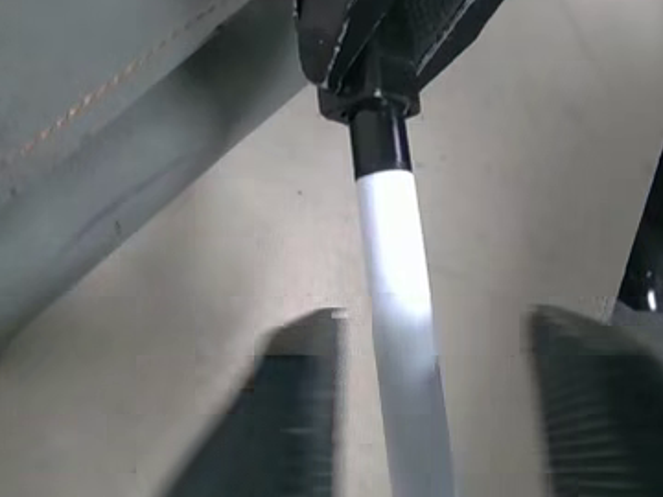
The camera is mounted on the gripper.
Is it point (636,105) or point (185,295) that's closer to the camera?
point (185,295)
How far away from the viewer does point (638,17) sit? [centimetres]
24 cm
camera distance: point (157,319) less than point (483,162)? Yes or no?
yes
Straight-line distance, point (190,41) to point (185,295)? [centimetres]
5 cm
Along the viewing direction, how far away is point (190,41)? [centimetres]
14 cm
Could you estimate how far point (129,159) is from the camera? [centimetres]
13 cm
